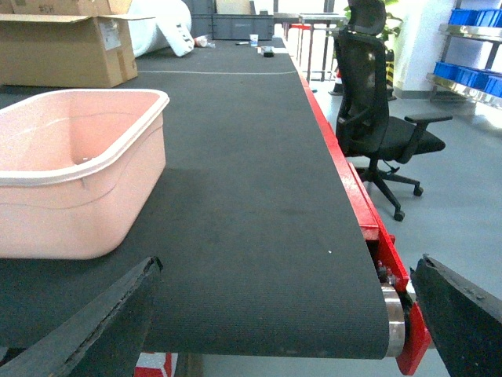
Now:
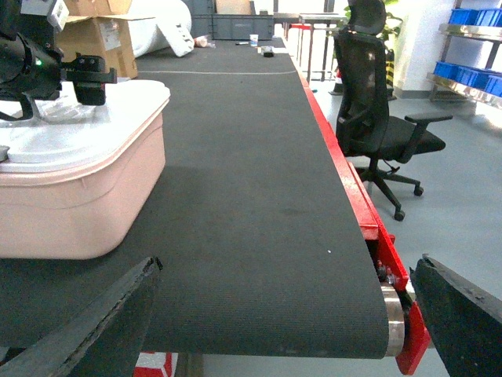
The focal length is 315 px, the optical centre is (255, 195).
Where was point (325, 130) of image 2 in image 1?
[326, 131]
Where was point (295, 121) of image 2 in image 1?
[295, 121]
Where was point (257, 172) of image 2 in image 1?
[257, 172]
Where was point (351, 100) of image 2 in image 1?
[350, 100]
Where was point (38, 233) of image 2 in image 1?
[38, 233]
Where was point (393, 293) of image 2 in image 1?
[393, 293]
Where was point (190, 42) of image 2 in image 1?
[190, 41]
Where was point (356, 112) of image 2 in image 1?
[356, 112]
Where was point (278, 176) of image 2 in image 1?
[279, 176]
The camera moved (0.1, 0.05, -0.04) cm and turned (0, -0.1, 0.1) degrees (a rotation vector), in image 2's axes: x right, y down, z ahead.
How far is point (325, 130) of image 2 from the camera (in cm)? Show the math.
In image 1: (326, 131)
Lens distortion: small
Without the rotation = (326, 131) rotated by (0, 0.1, -0.1) degrees = (326, 131)
Parallax in x = 326 - 325 = 1 px, too small to triangulate
Estimated depth ≈ 83.8 cm
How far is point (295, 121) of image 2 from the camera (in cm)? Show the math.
In image 1: (295, 121)
Lens distortion: small
Without the rotation = (295, 121) rotated by (0, 0.1, -0.1) degrees = (295, 121)
Parallax in x = 295 - 295 = 0 px, too small to triangulate
Estimated depth ≈ 89.4 cm
